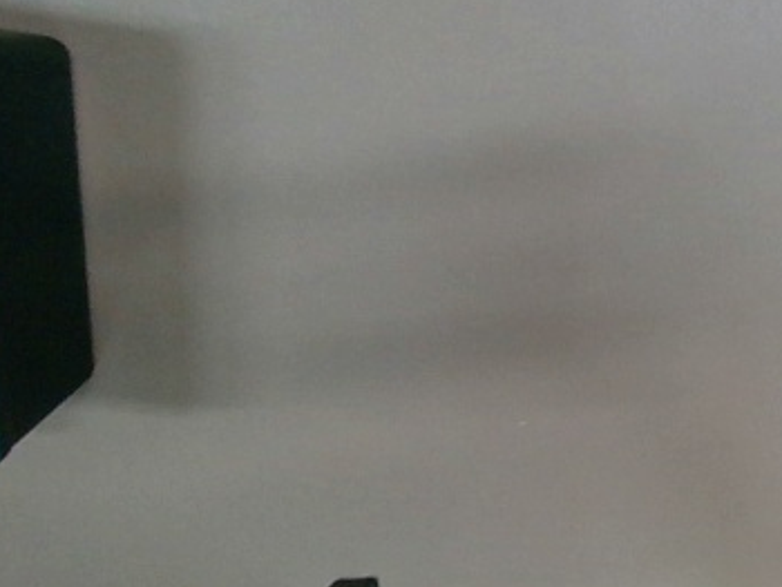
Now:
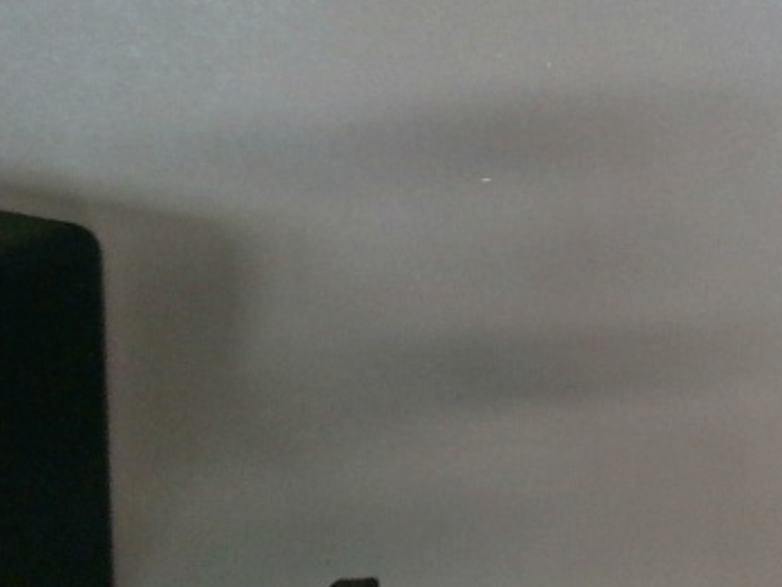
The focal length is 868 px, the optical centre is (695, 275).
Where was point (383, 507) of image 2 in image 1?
[300, 254]
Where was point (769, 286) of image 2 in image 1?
[573, 64]
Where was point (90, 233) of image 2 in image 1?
[59, 42]
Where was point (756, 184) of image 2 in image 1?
out of view
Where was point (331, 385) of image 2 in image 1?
[256, 157]
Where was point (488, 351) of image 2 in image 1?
[372, 124]
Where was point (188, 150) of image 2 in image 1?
out of view
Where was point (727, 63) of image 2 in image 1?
out of view
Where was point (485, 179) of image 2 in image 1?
out of view
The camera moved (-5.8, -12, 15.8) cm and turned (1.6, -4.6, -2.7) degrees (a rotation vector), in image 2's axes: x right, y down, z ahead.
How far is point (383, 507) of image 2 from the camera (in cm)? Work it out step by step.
In image 1: (300, 254)
Lens distortion: small
Corrected for the turn = (300, 254) rotated by (-1.6, 4.6, 2.7) degrees = (382, 262)
Disparity in y = 262 - 507 = -245 px
Pixels from centre = 262 - 275 = -13 px
Depth = (focal length · move down - pixels from centre · move ahead) / disparity = (868 · (-12) - (-13) · 15.8) / (-245) = (-10416 - (-205.4)) / (-245) = -10210.6 / (-245) = 41.7 cm
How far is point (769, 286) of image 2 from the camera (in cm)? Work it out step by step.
In image 1: (573, 64)
Lens distortion: small
Corrected for the turn = (573, 64) rotated by (-1.6, 4.6, 2.7) degrees = (653, 87)
Disparity in y = 87 - 286 = -199 px
Pixels from centre = 87 - 275 = -188 px
Depth = (focal length · move down - pixels from centre · move ahead) / disparity = (868 · (-12) - (-188) · 15.8) / (-199) = (-10416 - (-2970.4)) / (-199) = -7445.6 / (-199) = 37.4 cm
